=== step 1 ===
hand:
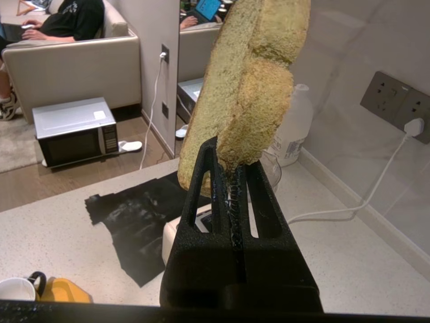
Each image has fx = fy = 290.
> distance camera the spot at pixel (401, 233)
734 millimetres
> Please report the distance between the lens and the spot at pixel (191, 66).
2227 millimetres
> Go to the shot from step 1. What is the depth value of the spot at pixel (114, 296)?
568 millimetres
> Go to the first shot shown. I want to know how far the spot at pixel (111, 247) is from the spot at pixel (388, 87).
718 millimetres
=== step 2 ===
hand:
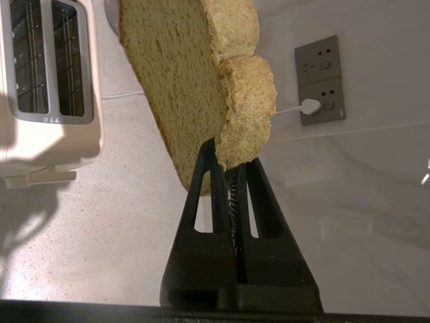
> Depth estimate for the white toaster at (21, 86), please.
270 millimetres
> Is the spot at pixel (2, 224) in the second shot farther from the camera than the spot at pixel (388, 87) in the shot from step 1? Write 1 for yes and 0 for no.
0
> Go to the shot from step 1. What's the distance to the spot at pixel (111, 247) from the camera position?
641 millimetres
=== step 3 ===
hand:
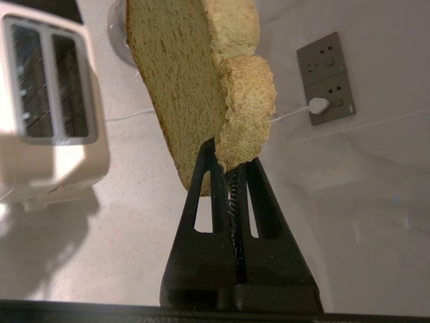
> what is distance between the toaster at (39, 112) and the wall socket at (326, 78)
521 millimetres
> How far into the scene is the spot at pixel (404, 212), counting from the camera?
513 millimetres
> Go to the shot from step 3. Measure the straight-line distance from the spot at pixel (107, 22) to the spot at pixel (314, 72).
441 millimetres
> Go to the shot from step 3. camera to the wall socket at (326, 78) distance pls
596 millimetres
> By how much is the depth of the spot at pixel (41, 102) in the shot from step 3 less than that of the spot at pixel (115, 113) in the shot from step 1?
1928 millimetres
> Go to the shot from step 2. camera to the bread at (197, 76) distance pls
117 millimetres
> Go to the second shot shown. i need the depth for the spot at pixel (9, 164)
271 millimetres
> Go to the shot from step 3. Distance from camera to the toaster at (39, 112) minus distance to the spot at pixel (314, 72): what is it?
-304 millimetres
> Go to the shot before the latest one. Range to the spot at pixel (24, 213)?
410 millimetres
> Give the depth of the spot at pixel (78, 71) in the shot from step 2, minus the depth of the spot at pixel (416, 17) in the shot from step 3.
-185 millimetres
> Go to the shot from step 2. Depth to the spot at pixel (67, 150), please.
309 millimetres
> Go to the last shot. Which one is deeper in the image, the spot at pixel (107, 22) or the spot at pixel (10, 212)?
the spot at pixel (107, 22)
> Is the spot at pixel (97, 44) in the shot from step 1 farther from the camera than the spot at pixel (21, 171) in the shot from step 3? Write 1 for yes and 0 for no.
1
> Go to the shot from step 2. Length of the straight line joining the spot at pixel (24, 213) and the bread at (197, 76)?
418 millimetres
